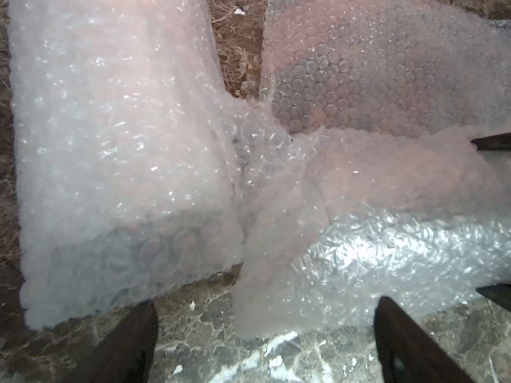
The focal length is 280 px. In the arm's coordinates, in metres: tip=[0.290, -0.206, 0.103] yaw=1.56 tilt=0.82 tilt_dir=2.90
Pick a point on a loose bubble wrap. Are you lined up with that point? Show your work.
Loose bubble wrap: at (391, 76)
Spot straight below the gripper: (231, 285)
Offset right in the picture ~ 0.126 m
Offset up in the picture ~ 0.150 m
Picture right, in the arm's axes = (cos(yaw), sin(yaw)) = (cos(1.56), sin(1.56)) = (0.011, 1.000)
Picture up, in the arm's axes = (-sin(yaw), cos(yaw)) = (-1.000, 0.011)
Move = offset right * picture right + offset up * picture up = 0.126 * (0.011, 1.000) + 0.150 * (-1.000, 0.011) = (-0.149, 0.128) m
Goal = tip + move = (0.290, -0.206) + (-0.149, 0.128) = (0.141, -0.078) m
Distance to move = sqrt((-0.149)**2 + 0.128**2) = 0.196 m
Lined up (within 0.02 m)? 0.196 >= 0.02, so no
